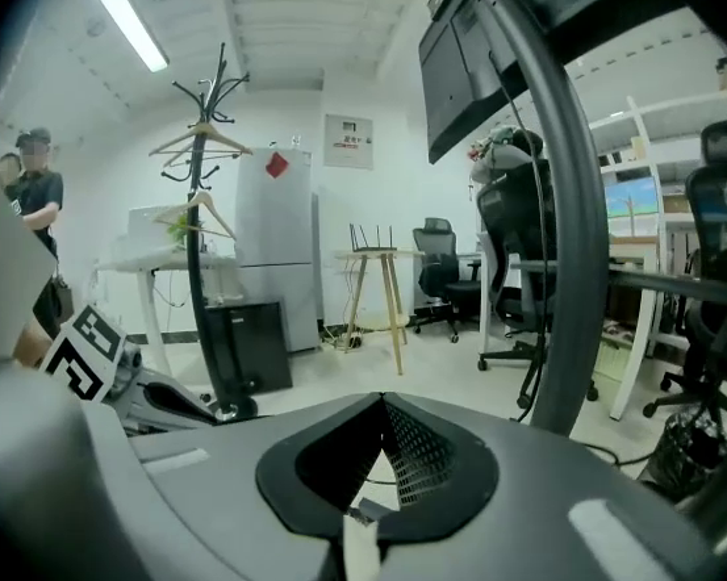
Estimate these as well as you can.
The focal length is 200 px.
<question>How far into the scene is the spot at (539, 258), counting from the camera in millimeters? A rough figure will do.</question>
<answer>656 mm</answer>
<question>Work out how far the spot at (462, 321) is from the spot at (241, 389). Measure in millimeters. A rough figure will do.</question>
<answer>1970 mm</answer>
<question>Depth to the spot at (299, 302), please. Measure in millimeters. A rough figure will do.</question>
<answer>1380 mm</answer>
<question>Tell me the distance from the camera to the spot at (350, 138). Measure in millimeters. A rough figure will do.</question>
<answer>1642 mm</answer>
